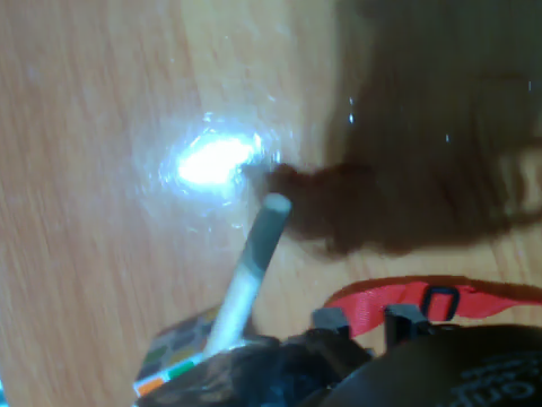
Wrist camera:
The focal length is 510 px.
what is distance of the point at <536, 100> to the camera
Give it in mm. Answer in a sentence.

The point at <536, 100> sits 289 mm from the camera.

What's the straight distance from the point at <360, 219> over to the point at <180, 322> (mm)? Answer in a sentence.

The distance from the point at <360, 219> to the point at <180, 322> is 129 mm.

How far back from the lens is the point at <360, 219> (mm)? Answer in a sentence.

The point at <360, 219> is at a depth of 306 mm.

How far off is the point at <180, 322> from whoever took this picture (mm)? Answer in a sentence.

Seen from the camera, the point at <180, 322> lies at a depth of 321 mm.

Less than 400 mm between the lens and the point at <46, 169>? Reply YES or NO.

YES.

